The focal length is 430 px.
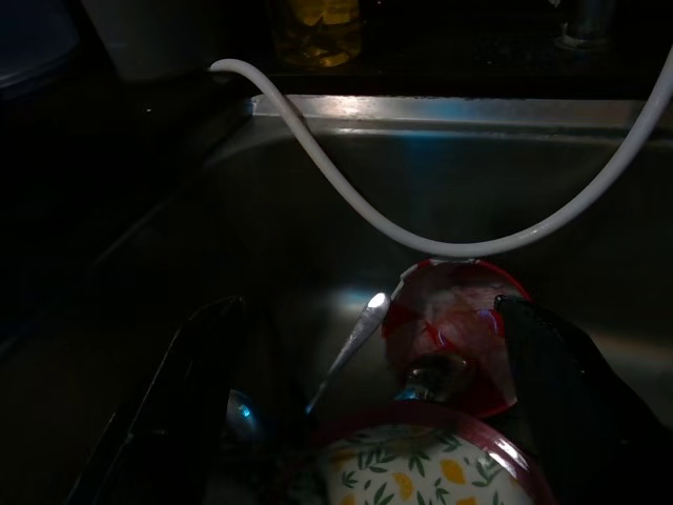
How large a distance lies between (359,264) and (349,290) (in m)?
0.03

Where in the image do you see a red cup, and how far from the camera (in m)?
(451, 326), 0.377 m

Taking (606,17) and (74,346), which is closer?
(74,346)

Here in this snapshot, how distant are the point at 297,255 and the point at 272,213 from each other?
0.167ft

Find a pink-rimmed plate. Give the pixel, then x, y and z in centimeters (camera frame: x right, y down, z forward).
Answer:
(421,475), at (6.1, 16.1, 29.7)

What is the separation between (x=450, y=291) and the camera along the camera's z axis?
37.5cm

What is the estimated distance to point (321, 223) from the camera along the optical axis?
36.3cm

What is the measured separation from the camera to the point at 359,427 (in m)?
0.32

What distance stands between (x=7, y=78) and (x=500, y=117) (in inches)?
16.76

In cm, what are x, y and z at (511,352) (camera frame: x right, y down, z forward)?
(4.1, 2.5, 9.8)

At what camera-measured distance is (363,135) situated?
0.32 metres

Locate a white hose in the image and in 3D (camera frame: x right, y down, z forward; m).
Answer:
(368, 210), at (0.025, -0.028, 0.320)

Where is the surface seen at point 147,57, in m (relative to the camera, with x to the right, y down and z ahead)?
(-0.153, -0.155, 0.343)

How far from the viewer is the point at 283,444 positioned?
1.076 feet

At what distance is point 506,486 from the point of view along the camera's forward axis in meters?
0.28

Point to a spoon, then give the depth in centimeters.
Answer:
(352,347), 39.0 centimeters

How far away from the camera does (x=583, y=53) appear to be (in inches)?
11.42

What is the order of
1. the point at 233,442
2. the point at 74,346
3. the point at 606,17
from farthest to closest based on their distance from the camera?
the point at 233,442 → the point at 606,17 → the point at 74,346

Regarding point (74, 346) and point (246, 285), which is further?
point (246, 285)

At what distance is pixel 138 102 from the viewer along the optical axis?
33.3cm

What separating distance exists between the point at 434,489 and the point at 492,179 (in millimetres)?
223
